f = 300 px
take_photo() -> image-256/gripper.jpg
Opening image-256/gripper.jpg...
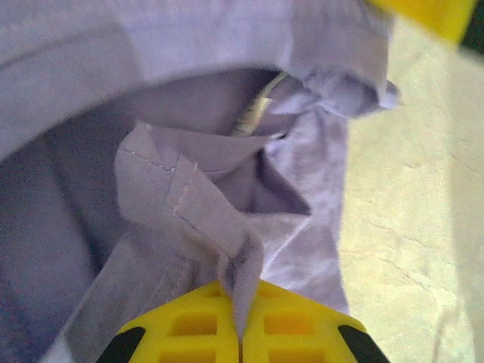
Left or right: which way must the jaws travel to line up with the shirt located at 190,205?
Left.
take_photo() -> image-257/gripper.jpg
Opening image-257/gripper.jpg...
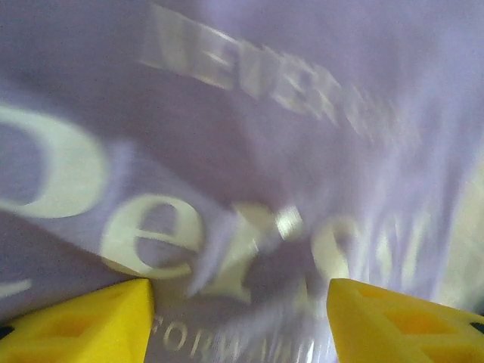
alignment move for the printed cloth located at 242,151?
Right: 0.001 m, up: 0.040 m.
